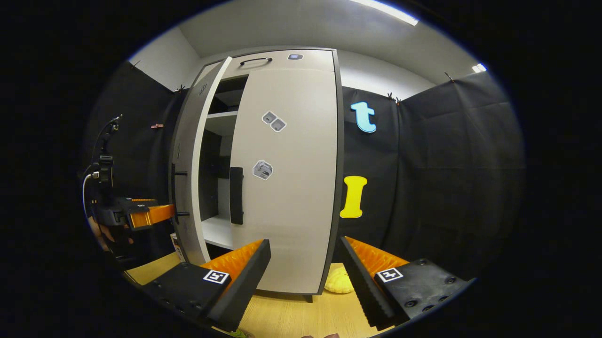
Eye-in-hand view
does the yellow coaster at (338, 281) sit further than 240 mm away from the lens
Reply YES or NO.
YES
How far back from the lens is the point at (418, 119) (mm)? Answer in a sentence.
From where the picture was taken, the point at (418, 119) is about 775 mm away.
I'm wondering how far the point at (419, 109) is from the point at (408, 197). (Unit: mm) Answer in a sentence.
A straight line from the point at (408, 197) to the point at (419, 109) would be 735 mm long.
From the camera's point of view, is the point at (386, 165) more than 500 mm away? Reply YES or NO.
YES
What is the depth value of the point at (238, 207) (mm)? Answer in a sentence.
From the lens, the point at (238, 207) is about 300 mm away.
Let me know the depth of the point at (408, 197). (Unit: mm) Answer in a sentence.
Looking through the camera, the point at (408, 197) is about 843 mm away.
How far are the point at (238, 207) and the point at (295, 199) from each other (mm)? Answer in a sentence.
The distance of the point at (238, 207) from the point at (295, 199) is about 128 mm.
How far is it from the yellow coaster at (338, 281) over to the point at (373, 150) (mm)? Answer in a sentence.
The straight-line distance between the yellow coaster at (338, 281) and the point at (373, 150) is 932 mm.
